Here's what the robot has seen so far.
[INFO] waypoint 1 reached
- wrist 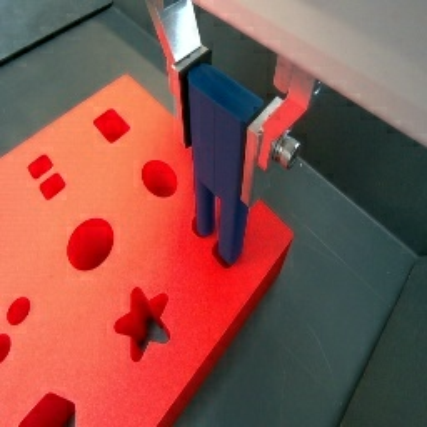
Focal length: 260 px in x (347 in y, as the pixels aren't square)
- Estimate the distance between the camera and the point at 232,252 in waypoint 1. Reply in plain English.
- Measured from the camera, the point at 232,252 in waypoint 1 is 6.9 inches away.
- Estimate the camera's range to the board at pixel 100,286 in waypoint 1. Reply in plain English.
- The board at pixel 100,286 in waypoint 1 has a depth from the camera of 7.3 inches.
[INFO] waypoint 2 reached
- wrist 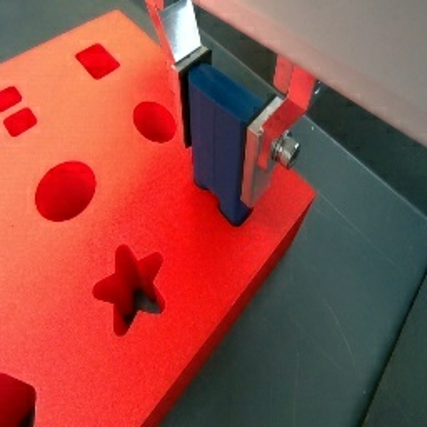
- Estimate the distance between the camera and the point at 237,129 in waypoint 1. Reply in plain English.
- The camera sees the point at 237,129 in waypoint 1 at a depth of 4.5 inches.
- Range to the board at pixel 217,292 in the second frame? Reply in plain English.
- Relative to the camera, the board at pixel 217,292 in the second frame sits at a depth of 5.4 inches.
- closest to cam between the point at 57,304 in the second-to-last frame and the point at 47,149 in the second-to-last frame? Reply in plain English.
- Of the point at 57,304 in the second-to-last frame and the point at 47,149 in the second-to-last frame, nearest the camera position is the point at 57,304 in the second-to-last frame.
